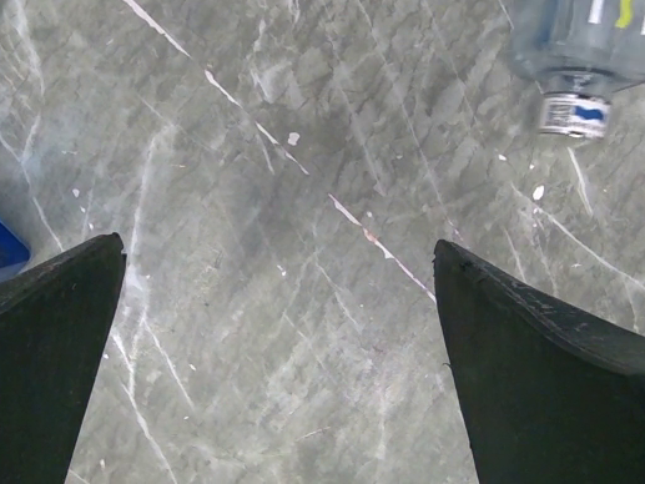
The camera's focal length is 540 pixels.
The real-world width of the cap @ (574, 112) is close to 2.4 cm.
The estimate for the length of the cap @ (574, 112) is 3.6 cm.
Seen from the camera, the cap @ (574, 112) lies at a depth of 29.1 cm.
